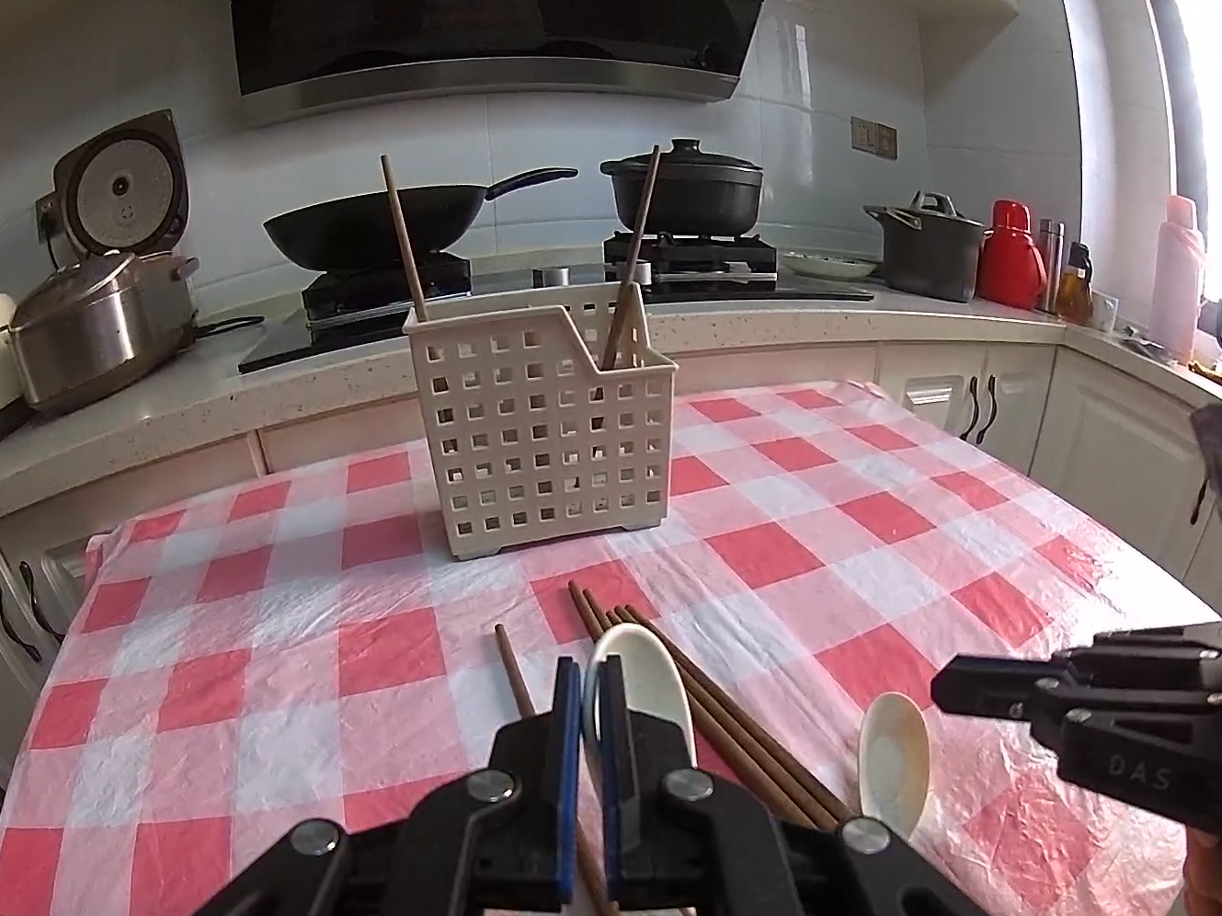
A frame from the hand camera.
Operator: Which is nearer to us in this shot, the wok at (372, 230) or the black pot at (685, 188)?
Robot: Pretty sure it's the wok.
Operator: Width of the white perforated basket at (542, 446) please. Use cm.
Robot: My estimate is 14.2 centimetres.
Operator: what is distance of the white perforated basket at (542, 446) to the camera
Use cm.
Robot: About 32.0 centimetres from the camera.
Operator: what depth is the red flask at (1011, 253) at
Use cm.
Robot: Estimated at 82.6 centimetres.
